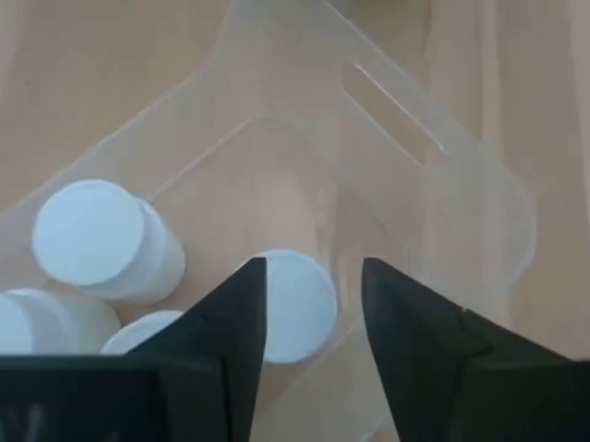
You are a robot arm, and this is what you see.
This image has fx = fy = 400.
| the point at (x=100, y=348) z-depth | 16 centimeters |
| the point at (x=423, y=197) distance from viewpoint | 22 centimeters |
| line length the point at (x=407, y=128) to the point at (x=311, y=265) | 13 centimeters |
